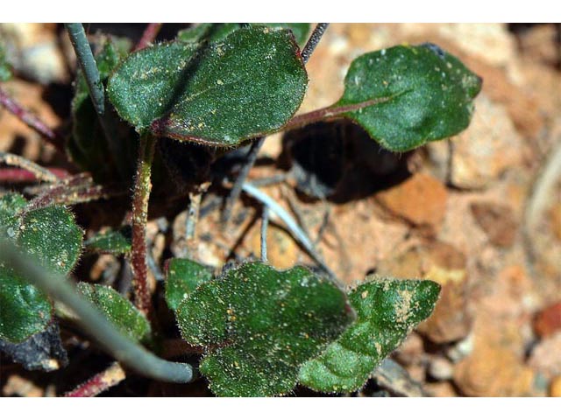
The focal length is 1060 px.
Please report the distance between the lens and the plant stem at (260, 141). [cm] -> 11.4 cm
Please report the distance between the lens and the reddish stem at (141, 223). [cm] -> 10.6 cm
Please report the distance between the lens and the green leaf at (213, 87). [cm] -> 10.1 cm
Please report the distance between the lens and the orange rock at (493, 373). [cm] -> 13.4 cm
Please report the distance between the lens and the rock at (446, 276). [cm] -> 12.9 cm
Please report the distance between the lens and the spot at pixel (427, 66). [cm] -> 11.5 cm
